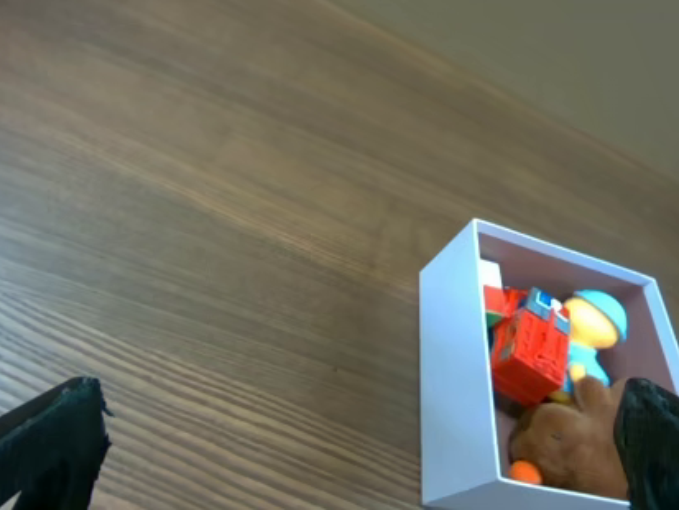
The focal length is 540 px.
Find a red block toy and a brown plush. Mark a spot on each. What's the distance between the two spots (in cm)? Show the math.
Red block toy: at (530, 352), depth ≈ 39.1 cm
Brown plush: at (563, 441), depth ≈ 36.9 cm
Offset in the image plane ≈ 5.9 cm
Depth offset = 39.1 - 36.9 = 2.2 cm
Distance = √(offset in the image plane² + depth offset²) = √(5.9² + 2.2²) = 6.3 cm
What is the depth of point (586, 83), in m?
0.695
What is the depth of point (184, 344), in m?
0.361
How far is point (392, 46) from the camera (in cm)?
67.7
